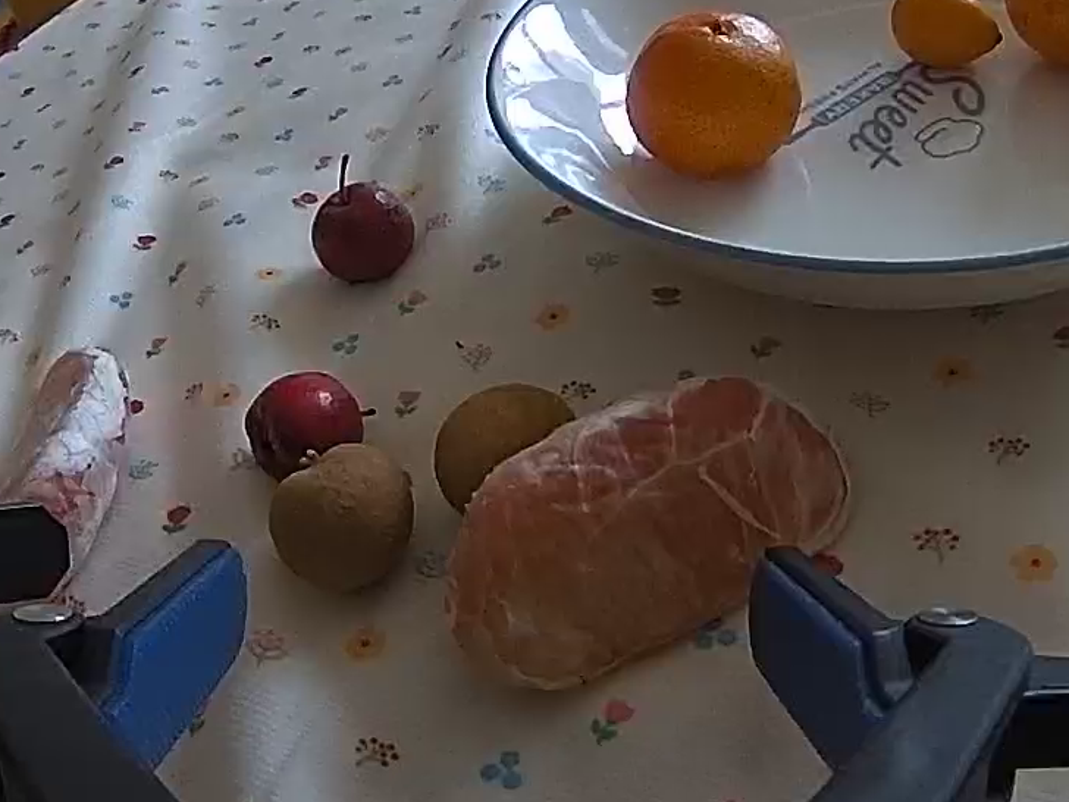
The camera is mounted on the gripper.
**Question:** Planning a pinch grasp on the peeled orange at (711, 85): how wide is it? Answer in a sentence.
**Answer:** The estimated width of the peeled orange at (711, 85) is 4.1 cm.

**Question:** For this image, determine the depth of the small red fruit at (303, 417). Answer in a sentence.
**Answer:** The distance from the camera to the small red fruit at (303, 417) is 21.7 cm.

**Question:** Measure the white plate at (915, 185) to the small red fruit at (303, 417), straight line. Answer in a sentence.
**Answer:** The distance separating the white plate at (915, 185) and the small red fruit at (303, 417) is roughly 14.8 cm.

